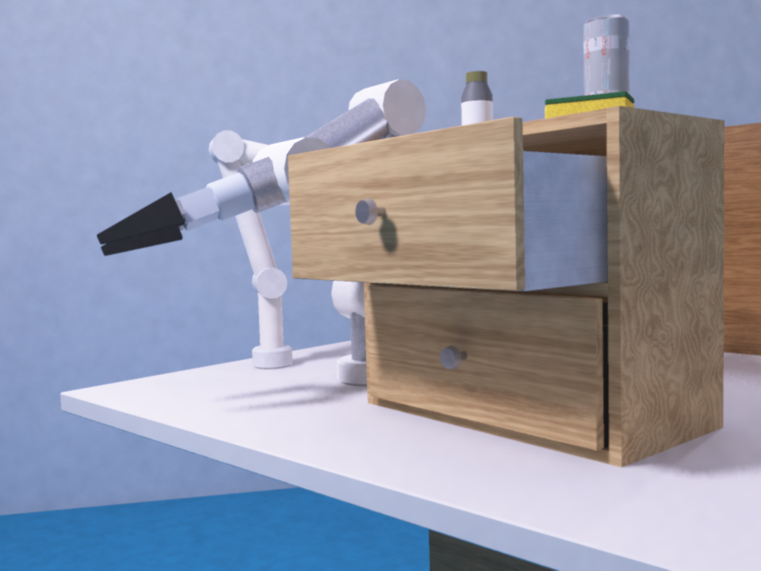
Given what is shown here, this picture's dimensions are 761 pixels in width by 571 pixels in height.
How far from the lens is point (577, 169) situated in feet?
2.359

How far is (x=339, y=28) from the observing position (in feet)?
11.137

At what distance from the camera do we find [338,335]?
137.35 inches

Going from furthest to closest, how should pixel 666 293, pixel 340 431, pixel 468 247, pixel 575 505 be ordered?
pixel 340 431
pixel 666 293
pixel 468 247
pixel 575 505

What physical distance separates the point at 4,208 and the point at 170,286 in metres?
0.747

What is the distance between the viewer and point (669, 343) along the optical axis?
0.794 m

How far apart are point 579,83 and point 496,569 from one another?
2569 mm

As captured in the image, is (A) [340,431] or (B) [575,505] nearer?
(B) [575,505]

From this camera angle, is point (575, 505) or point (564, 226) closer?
point (575, 505)

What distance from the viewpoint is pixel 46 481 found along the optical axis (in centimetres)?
328.9

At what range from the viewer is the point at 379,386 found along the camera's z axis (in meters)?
1.014

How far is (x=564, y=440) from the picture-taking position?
0.783 metres

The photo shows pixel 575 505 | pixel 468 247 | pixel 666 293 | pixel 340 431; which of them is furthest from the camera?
pixel 340 431

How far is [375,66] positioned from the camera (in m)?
3.436

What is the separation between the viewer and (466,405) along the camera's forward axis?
889 mm

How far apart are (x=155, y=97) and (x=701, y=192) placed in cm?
286.5

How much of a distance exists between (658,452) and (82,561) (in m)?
2.555

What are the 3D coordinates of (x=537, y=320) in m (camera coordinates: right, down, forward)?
(0.165, 0.037, 0.799)

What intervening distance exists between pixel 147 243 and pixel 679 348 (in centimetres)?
66.9

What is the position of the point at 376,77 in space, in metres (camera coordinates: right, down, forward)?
(-0.016, -0.946, 3.441)

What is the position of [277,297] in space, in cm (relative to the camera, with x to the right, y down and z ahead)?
(-18.3, 2.2, 134.7)

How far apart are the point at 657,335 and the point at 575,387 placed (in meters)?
0.102
